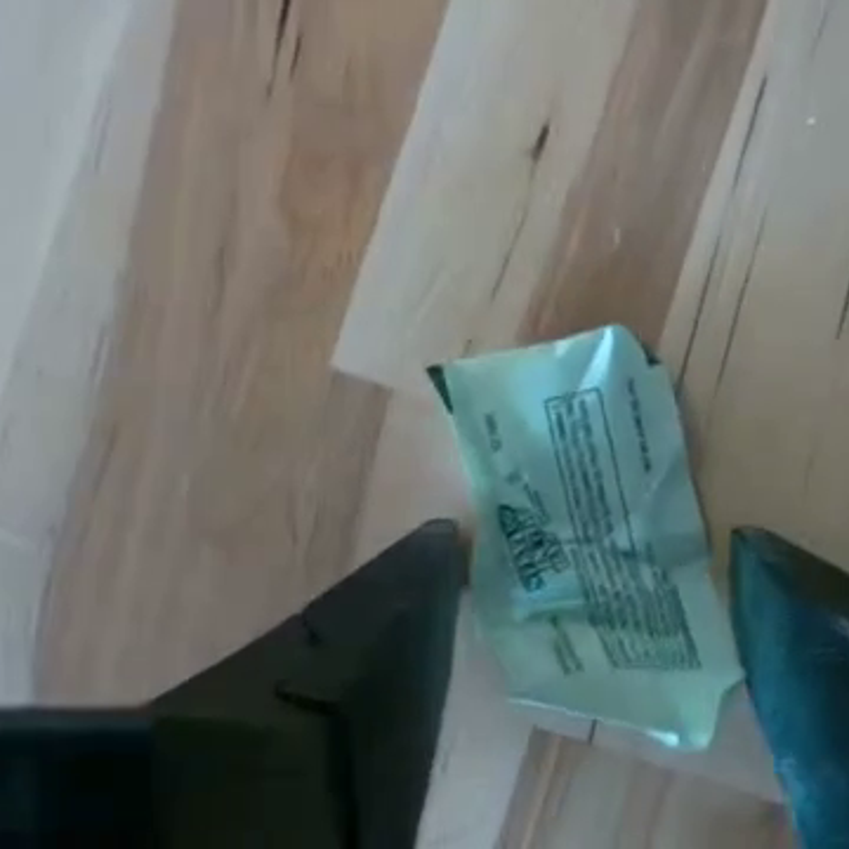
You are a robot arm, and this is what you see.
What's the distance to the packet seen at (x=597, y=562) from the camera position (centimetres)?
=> 10.8 centimetres
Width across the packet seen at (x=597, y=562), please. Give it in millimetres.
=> 33 millimetres
